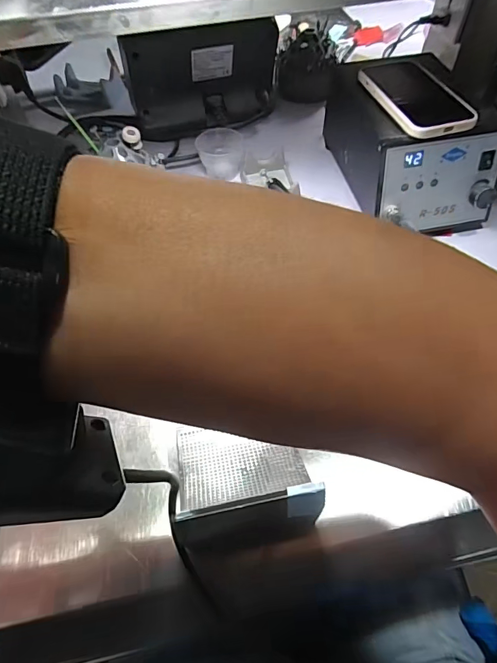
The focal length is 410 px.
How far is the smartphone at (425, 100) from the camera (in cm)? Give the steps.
Edge pixels: (373, 64), (457, 133)
Real size across the line of sight: about 12.3 cm
Size in pixels = sqrt((457 - 373)^2 + (133 - 64)^2) = 109 px
Distance = focal length * real size / size in pixels = 410 * 12.3 / 109 = 46.3 cm
